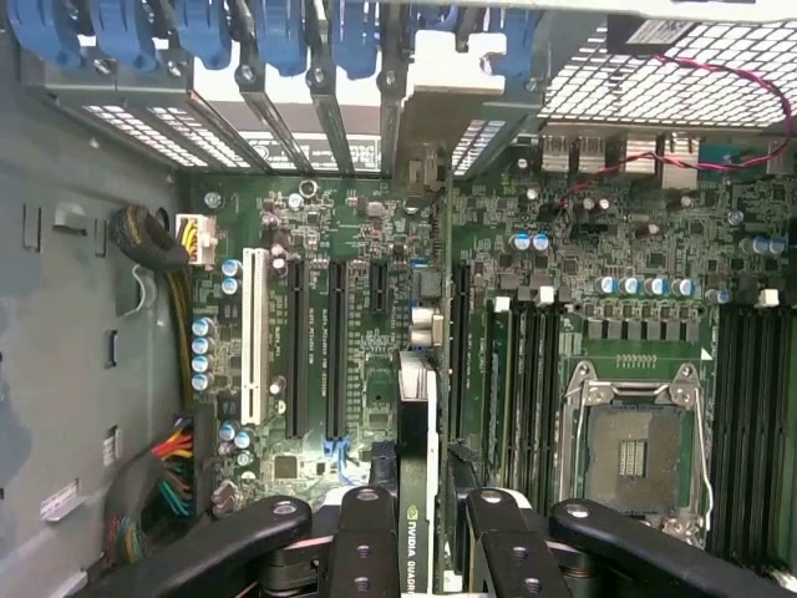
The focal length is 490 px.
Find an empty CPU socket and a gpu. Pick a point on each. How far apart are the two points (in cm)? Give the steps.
Empty CPU socket: at (638, 449), depth: about 25.8 cm
Gpu: at (419, 411), depth: about 13.3 cm
Difference across the image: about 13.1 cm
Depth difference = 25.8 - 13.3 = 12.5 cm
Total distance = sqrt(difference across the image^2 + depth difference^2) = sqrt(13.1^2 + 12.5^2) = 18.1 cm
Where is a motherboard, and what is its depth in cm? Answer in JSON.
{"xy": [369, 411], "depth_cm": 25.4}
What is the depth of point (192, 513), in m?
0.228
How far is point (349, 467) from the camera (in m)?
0.253
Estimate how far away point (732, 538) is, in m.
0.258
